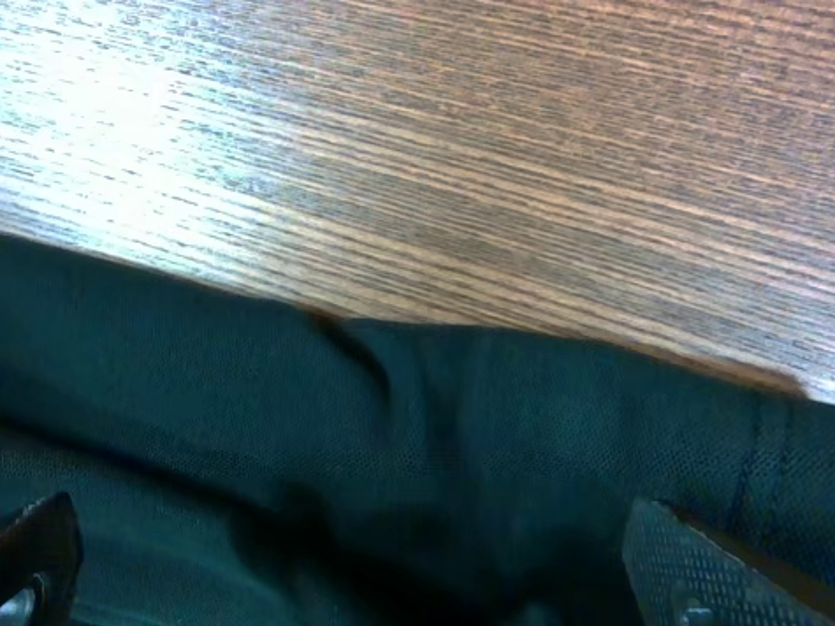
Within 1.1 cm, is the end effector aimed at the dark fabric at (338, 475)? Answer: No.
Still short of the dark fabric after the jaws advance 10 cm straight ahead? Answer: No.
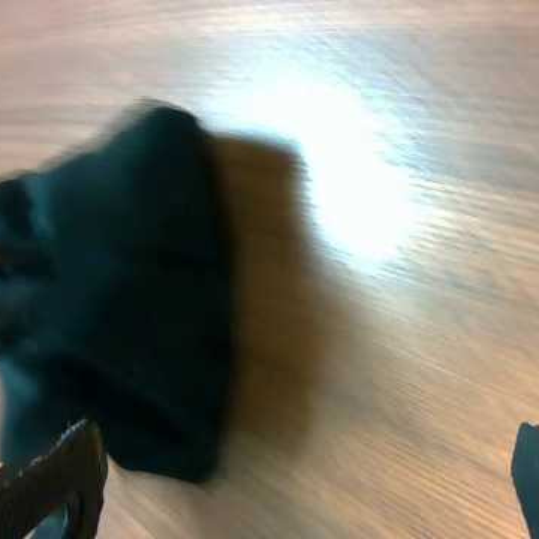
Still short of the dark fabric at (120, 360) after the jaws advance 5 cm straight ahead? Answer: Yes.
